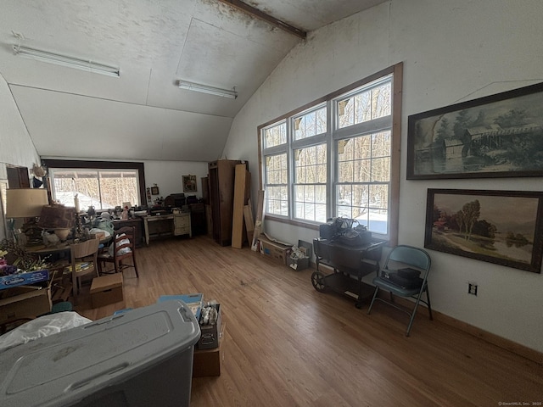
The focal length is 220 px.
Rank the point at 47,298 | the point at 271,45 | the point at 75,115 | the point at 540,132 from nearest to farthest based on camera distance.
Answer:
the point at 540,132, the point at 47,298, the point at 271,45, the point at 75,115

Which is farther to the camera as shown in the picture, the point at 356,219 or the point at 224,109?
the point at 224,109

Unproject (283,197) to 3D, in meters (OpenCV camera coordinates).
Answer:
(0.25, -0.13, 4.51)

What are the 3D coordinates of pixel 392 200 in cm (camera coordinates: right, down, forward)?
(143, -4, 259)

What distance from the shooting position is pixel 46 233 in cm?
273

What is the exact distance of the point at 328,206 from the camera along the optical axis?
11.3 ft

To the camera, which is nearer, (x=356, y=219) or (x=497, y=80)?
(x=497, y=80)

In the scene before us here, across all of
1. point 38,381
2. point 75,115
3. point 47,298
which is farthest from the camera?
point 75,115

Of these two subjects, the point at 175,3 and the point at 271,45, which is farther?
the point at 271,45

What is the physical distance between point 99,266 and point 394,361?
13.7ft

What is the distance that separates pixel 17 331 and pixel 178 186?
5693 millimetres

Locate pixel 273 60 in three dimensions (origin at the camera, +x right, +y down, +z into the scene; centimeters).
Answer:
(4, -270, 413)

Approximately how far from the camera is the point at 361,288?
257 cm

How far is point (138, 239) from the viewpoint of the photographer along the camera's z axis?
5582mm

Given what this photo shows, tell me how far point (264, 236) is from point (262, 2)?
3861 mm

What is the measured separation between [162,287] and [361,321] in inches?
104

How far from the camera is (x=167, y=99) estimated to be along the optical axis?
466cm

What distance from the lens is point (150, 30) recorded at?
3119 mm

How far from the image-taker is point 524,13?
1.66 metres

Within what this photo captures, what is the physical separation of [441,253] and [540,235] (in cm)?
70

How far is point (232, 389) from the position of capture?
159cm

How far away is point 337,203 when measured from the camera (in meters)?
3.38

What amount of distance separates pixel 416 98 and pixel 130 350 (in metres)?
3.04
